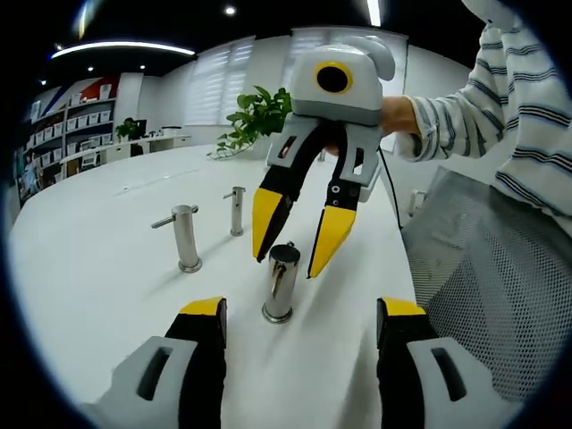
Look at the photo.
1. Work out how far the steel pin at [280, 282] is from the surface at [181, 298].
It comes to 97 mm.
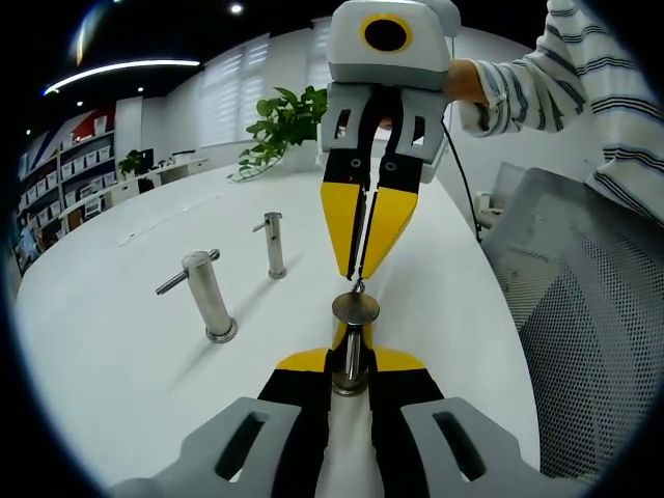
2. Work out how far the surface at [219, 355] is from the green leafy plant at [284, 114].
It comes to 794 mm.
